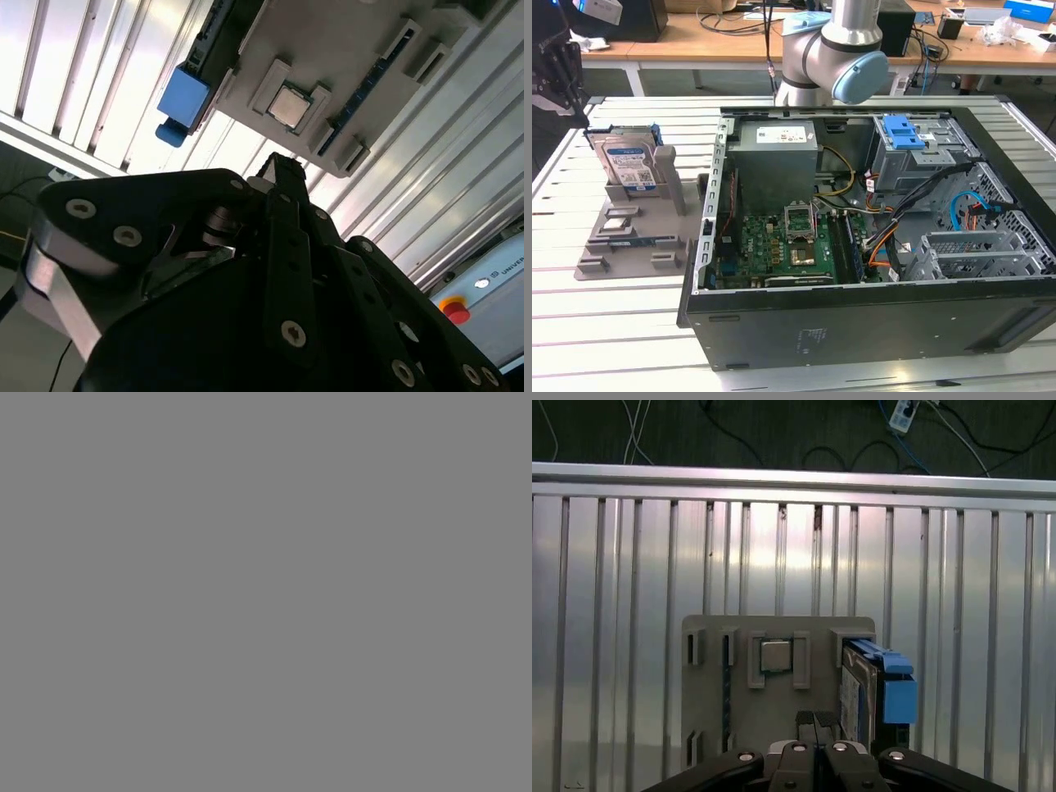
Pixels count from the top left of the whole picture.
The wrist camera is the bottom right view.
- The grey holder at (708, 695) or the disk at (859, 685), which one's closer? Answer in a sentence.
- Between the disk at (859, 685) and the grey holder at (708, 695), the lens is nearest to the disk.
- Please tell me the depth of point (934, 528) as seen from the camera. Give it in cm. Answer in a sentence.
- The z-distance from the camera to point (934, 528) is 36.2 cm.
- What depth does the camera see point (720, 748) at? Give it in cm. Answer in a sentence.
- The range from the camera to point (720, 748) is 32.7 cm.
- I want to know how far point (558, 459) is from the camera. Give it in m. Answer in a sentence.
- The z-distance from the camera to point (558, 459) is 1.211 m.
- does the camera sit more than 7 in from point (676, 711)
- Yes.
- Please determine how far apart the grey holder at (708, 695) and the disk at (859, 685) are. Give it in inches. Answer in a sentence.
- The distance of the grey holder at (708, 695) from the disk at (859, 685) is about 7.0 in.
